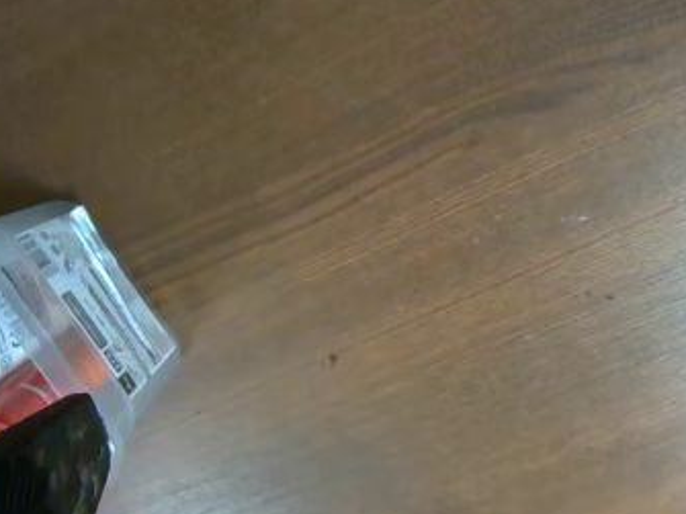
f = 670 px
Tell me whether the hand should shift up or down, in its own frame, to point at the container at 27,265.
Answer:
Down.
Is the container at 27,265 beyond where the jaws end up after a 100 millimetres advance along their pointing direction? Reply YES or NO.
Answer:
YES.
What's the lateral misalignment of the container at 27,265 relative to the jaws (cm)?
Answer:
17.4 centimetres left.
